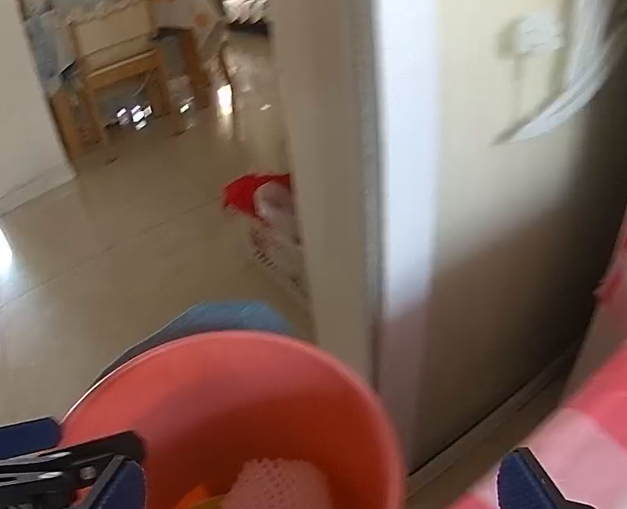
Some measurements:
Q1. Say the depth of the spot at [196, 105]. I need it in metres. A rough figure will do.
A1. 2.45 m.

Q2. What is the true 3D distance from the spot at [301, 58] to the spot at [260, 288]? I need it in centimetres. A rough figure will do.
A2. 81 cm.

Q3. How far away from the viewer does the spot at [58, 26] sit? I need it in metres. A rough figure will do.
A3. 1.67 m.

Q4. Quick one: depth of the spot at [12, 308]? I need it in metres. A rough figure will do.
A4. 1.25 m.

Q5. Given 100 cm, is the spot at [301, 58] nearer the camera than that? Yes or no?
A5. Yes.

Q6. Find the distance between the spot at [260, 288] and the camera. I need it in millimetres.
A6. 1179 mm.

